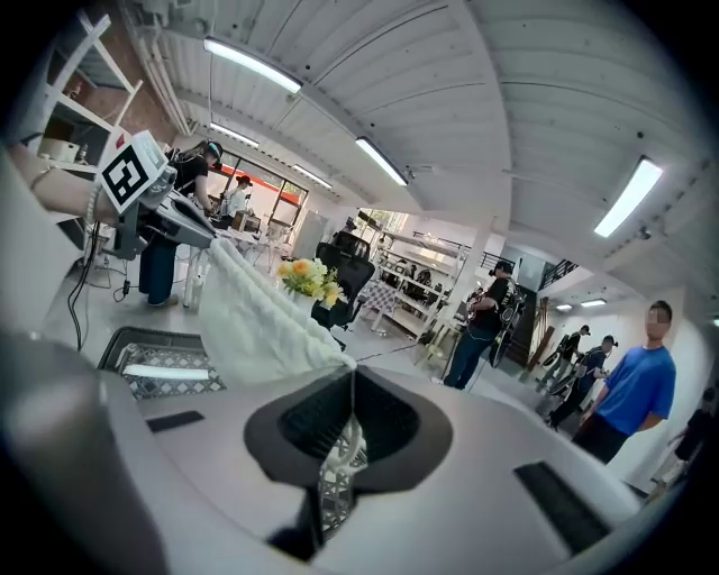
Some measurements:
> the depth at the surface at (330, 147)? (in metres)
2.86 m.
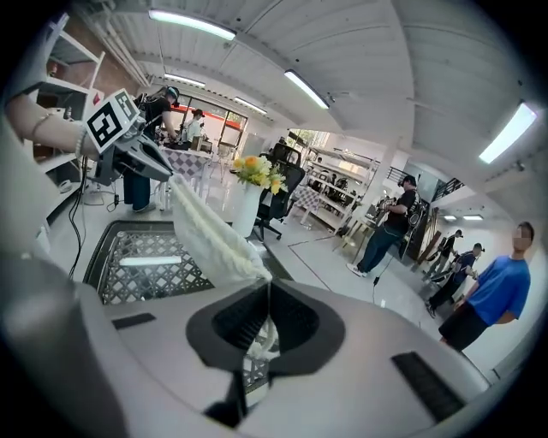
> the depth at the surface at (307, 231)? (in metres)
2.57 m.
